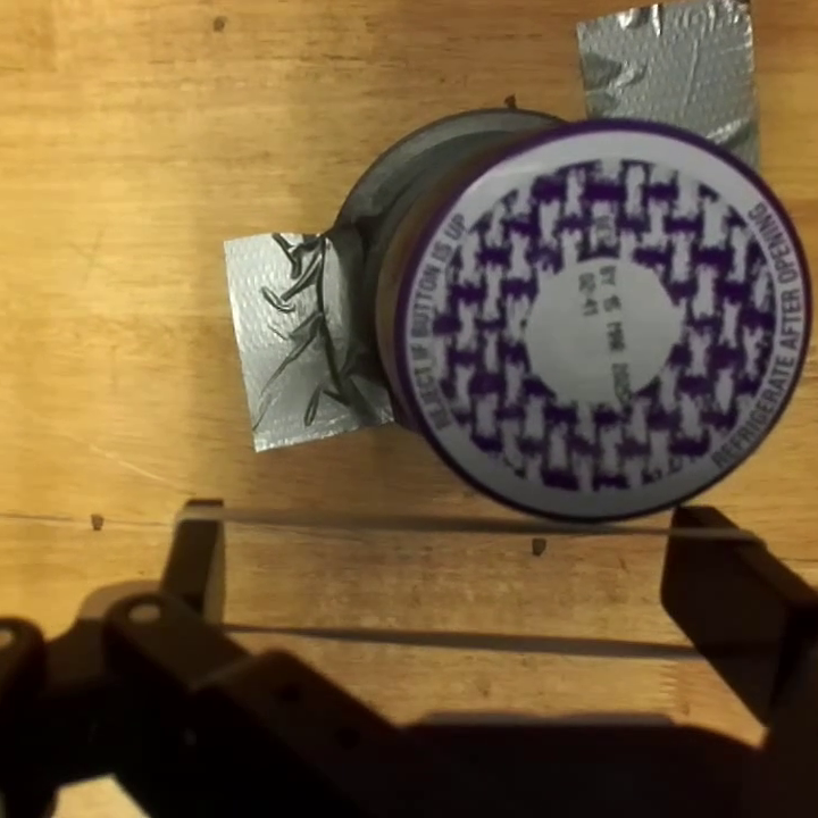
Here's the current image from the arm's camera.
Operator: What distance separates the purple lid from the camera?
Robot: I'd say 5.2 in.
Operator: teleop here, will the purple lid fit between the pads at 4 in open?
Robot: Yes
